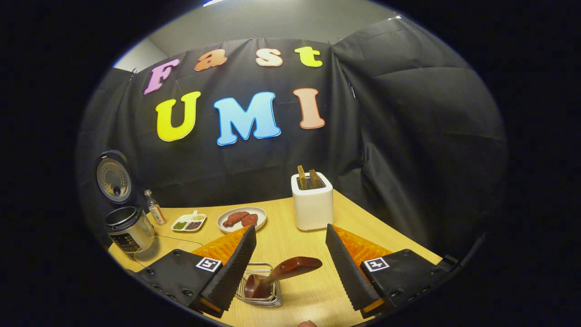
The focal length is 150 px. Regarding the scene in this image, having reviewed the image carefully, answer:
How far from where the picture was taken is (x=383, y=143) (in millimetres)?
794

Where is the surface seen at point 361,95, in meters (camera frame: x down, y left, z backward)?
(-0.580, -0.505, -0.834)

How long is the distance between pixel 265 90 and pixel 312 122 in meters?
0.393

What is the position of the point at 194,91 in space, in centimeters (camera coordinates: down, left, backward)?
(-55.0, 63.6, -65.9)

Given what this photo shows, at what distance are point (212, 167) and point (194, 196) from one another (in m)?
0.270

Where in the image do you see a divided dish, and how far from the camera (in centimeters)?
[189, 222], 49.1 centimeters

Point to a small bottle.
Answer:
[155,209]

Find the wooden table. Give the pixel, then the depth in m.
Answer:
[290,236], 0.421 m

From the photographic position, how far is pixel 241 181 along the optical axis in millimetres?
843

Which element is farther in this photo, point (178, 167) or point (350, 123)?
point (350, 123)

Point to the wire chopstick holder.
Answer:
(279, 296)

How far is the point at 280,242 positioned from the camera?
394mm

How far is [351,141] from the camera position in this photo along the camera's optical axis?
961mm

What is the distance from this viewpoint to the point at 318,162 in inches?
37.12

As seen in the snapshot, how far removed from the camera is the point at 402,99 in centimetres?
52.4

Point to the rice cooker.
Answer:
[123, 228]

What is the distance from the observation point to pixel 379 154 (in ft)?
2.853

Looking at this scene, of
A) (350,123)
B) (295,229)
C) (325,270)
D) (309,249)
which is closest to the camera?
(325,270)

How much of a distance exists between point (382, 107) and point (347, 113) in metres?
0.284

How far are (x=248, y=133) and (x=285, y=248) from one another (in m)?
0.701

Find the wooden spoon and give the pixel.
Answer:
[277,276]

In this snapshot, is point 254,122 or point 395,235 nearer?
point 395,235

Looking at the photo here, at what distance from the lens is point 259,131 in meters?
0.818
